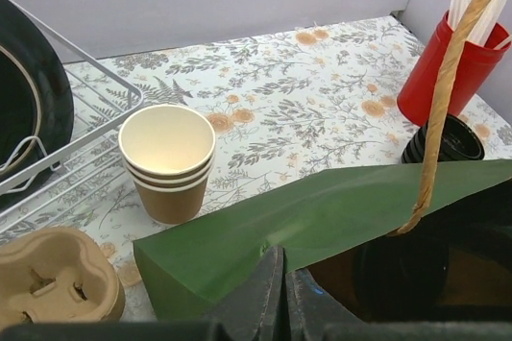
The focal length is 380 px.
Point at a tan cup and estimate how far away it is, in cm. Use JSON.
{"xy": [165, 140], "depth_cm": 36.2}
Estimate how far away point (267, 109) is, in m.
0.57
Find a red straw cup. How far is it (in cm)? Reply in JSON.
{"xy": [479, 60], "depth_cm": 52.2}
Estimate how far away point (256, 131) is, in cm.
54.5
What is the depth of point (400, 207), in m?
0.16
